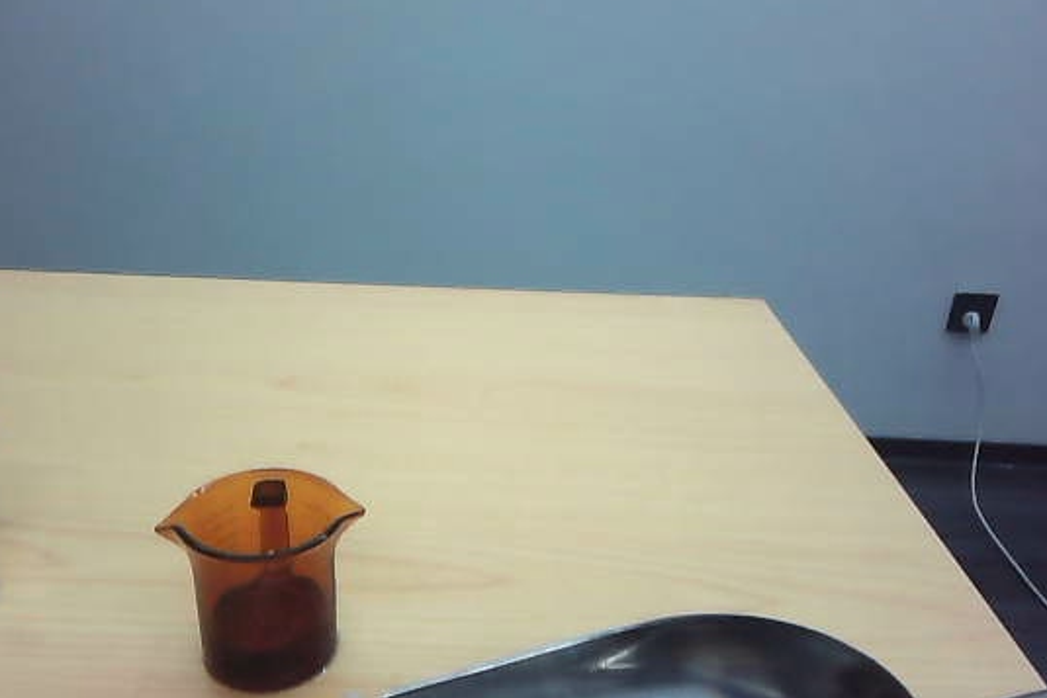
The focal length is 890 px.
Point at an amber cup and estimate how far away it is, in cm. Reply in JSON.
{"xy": [259, 532], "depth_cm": 34.3}
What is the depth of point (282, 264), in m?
1.821
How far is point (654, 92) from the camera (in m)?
1.706
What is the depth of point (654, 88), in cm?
170.4
